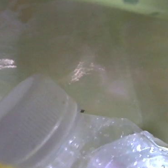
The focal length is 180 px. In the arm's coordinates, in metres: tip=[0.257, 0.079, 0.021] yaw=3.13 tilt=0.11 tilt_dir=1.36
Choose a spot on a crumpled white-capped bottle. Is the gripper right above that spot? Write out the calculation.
Crumpled white-capped bottle: pixel (24, 126)
Spot straight below the gripper: (106, 114)
Error right in the picture ≈ -0.036 m
Error up in the picture ≈ 0.016 m, after correcting for the viewing angle (in raw pixels, the point is below the landing spot)
Picture right, in the arm's axes = (cos(yaw), sin(yaw)) = (cos(3.13), sin(3.13)) = (-1.000, 0.012)
Picture up, in the arm's axes = (-sin(yaw), cos(yaw)) = (-0.012, -1.000)
Move = error right × picture right + error up × picture up = -0.036 × (-1.000, 0.012) + 0.016 × (-0.012, -1.000) = (0.036, -0.016) m
Goal = tip + move = (0.257, 0.079) + (0.036, -0.016) = (0.293, 0.063) m
Length of the move = √(0.036² + (-0.016)²) = 0.039 m
Lined up (within 0.02 m)? 0.039 ≥ 0.02, so no
